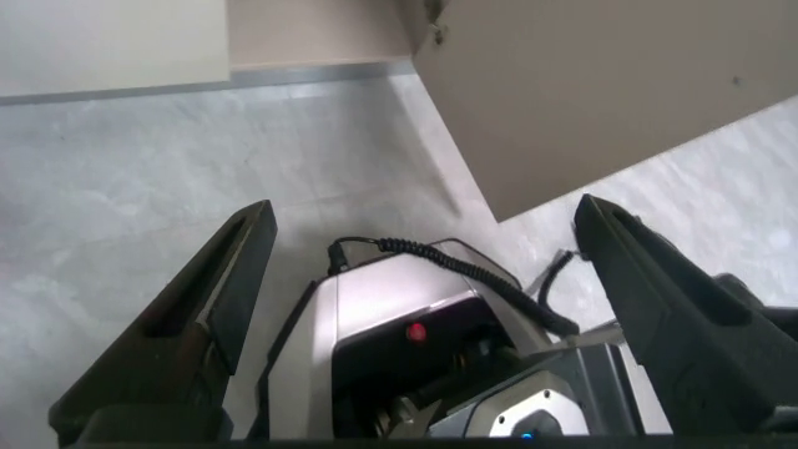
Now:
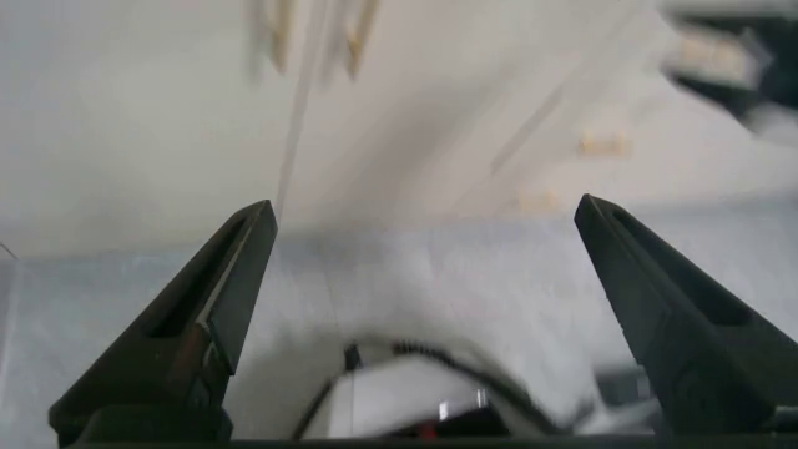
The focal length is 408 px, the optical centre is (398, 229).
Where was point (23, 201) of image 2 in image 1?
out of view
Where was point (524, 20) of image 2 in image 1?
out of view
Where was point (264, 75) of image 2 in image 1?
out of view
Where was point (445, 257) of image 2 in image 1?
[428, 110]
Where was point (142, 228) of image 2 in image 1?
[72, 65]
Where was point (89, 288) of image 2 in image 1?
[36, 141]
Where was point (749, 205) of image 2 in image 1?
hidden
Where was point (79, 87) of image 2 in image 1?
out of view
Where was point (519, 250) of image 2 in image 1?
hidden
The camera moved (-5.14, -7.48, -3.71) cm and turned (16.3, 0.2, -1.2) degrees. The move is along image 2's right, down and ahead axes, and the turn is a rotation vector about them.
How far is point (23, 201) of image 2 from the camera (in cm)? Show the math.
Match in image 1: out of view, so can't triangulate
Depth by eye ≈ 51.7 cm
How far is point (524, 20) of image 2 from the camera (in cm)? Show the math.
Match in image 1: out of view, so can't triangulate
Depth by eye ≈ 48.5 cm
